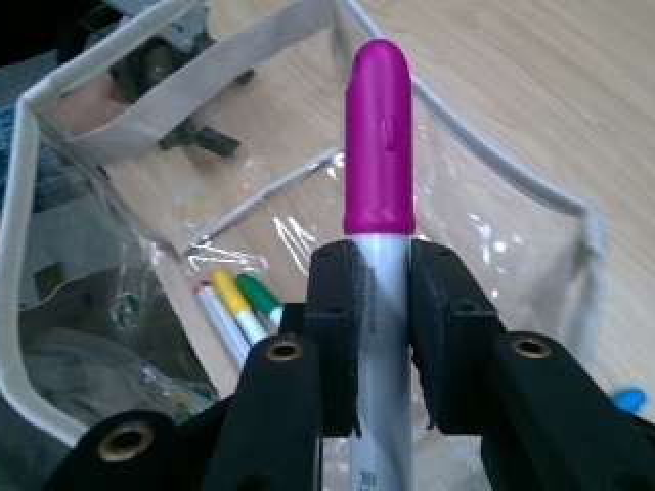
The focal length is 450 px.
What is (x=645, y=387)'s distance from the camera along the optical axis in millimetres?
309

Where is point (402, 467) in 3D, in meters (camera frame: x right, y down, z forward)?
(0.016, 0.048, 0.094)

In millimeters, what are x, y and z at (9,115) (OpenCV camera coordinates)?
(-293, -120, 418)

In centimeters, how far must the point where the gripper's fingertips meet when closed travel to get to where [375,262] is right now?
0.5

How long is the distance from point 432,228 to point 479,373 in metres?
0.316

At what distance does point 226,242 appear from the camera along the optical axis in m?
0.402

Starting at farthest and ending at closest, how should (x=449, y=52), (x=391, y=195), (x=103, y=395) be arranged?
1. (x=449, y=52)
2. (x=103, y=395)
3. (x=391, y=195)

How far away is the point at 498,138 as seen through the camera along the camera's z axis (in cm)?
41.5

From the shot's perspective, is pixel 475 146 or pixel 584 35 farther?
pixel 584 35

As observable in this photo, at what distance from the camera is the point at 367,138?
118mm

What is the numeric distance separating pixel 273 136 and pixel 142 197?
140mm

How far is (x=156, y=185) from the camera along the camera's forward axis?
439mm

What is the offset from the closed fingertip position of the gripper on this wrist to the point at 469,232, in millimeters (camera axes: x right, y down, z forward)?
(109, -18, 266)

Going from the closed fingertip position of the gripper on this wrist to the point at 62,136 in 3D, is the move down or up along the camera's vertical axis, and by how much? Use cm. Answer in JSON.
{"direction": "up", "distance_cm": 6.2}

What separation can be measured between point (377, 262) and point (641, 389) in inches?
12.15

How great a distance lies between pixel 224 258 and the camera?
1.297 feet

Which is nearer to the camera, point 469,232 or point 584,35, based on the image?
point 469,232

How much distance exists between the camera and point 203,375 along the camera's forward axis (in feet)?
1.167

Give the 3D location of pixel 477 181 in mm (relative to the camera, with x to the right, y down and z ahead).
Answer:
(136, -58, 398)

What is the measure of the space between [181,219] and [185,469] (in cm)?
37.9

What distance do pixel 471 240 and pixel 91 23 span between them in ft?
1.326

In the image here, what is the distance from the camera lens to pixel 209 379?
35.1 cm

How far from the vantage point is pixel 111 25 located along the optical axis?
42.7cm

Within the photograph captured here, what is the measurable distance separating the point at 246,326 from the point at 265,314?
0.017 metres

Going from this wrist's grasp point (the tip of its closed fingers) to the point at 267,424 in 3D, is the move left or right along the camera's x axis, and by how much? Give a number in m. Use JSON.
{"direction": "left", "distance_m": 0.021}

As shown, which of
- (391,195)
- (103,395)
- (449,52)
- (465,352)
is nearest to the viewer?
(465,352)

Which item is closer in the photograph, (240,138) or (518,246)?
(518,246)
